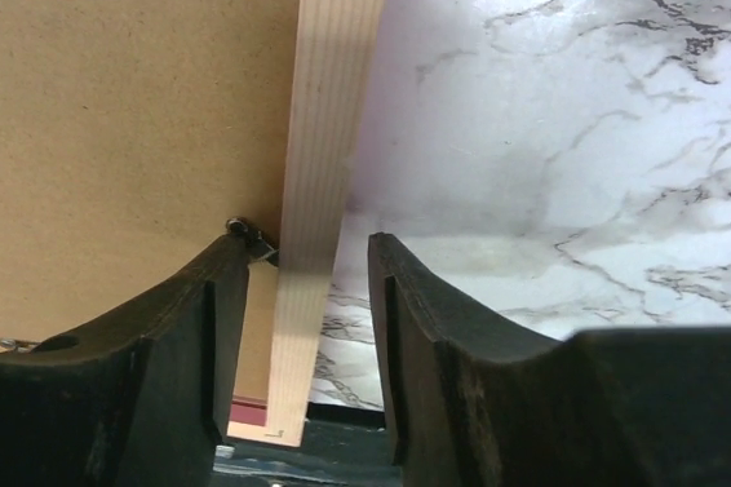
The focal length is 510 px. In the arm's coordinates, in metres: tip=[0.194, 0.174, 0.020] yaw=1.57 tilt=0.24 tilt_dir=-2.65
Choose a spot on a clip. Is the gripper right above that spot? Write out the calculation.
Clip: at (251, 233)
Going straight down, the gripper lands at: (308, 246)
Offset right in the picture ≈ -0.017 m
Offset up in the picture ≈ 0.003 m
Picture right, in the arm's axes = (cos(yaw), sin(yaw)) = (cos(1.57), sin(1.57)) = (0.001, 1.000)
Picture up, in the arm's axes = (-sin(yaw), cos(yaw)) = (-1.000, 0.001)
Move = offset right × picture right + offset up × picture up = -0.017 × (0.001, 1.000) + 0.003 × (-1.000, 0.001) = (-0.003, -0.017) m
Target = tip + move = (0.194, 0.174) + (-0.003, -0.017) = (0.191, 0.157) m
Distance to move = √((-0.003)² + (-0.017)²) = 0.017 m
Lined up (within 0.02 m)? 0.017 < 0.02, so yes
